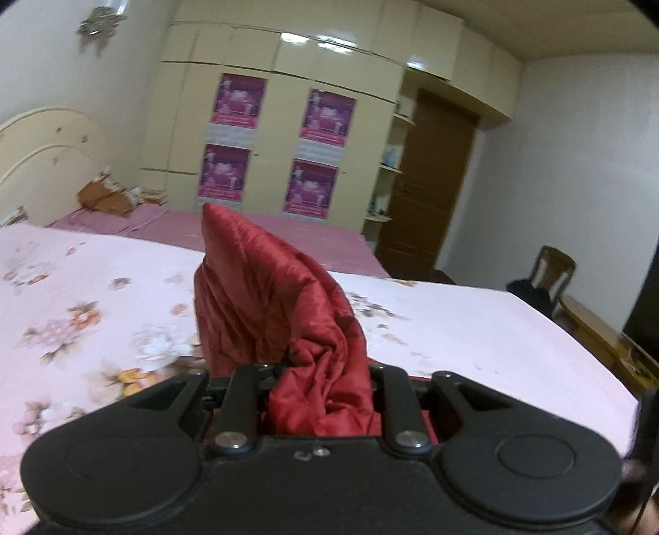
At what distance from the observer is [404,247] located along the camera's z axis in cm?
341.7

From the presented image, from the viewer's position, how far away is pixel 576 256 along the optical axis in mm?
1774

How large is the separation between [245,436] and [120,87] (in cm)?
235.3

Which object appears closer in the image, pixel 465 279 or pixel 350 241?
pixel 350 241

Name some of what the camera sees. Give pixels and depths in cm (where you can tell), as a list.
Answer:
- red quilted garment (272,305)
- floral bedsheet (82,296): 41.8 cm

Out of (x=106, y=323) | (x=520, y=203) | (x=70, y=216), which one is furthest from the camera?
(x=520, y=203)

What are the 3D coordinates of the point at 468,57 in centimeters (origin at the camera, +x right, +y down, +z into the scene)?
(142.9, -219.8, 219.8)

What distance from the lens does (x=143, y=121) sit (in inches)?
76.73

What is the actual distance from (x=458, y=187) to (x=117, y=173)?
3.39 meters

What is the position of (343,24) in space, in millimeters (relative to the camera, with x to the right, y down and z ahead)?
(161, -2119, 1899)

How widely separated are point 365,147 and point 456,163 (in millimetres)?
1303

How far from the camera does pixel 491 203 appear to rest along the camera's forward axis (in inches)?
111.38

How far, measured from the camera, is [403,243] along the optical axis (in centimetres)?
338.7

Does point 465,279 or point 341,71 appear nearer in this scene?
point 341,71

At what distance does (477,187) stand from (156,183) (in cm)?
327.2

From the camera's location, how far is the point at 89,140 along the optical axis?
4.266 ft

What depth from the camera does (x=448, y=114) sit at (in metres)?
2.80

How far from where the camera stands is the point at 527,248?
2316 mm
